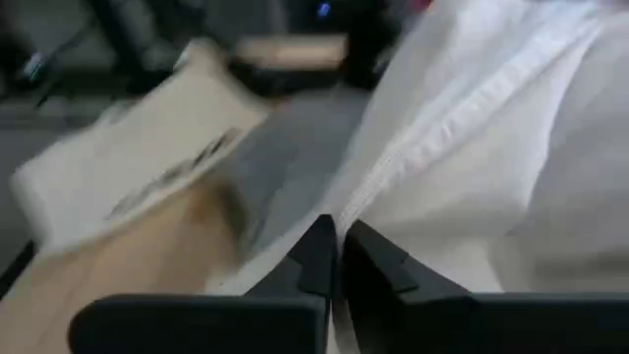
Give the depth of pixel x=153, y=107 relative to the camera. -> Depth: 485 millimetres.
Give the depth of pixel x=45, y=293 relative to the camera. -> Depth: 330 millimetres.
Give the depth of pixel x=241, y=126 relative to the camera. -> Depth: 450 millimetres.
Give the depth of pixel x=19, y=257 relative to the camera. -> Depth: 360 millimetres.
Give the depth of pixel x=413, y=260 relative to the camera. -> Depth: 73 millimetres.
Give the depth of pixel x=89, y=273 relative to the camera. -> Depth: 341 millimetres.
